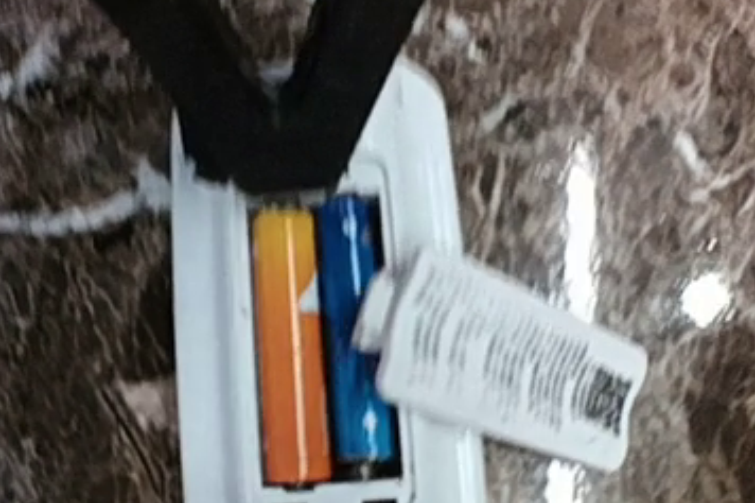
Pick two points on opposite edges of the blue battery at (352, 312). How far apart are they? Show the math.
Real size ≈ 4.2 cm
Edge pixels: (344, 195), (364, 462)
Size in the image = √((364 - 344)² + (462 - 195)²) = 268 px
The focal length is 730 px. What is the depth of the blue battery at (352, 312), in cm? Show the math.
Depth = focal length · real size / size in the image = 730 · 4.2 / 268 = 11.4 cm
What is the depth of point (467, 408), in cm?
10.9
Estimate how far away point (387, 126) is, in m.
0.119
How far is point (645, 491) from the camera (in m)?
0.127
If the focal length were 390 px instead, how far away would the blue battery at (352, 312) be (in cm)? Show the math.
Depth = focal length · real size / size in the image = 390 · 4.2 / 268 = 6.1 cm
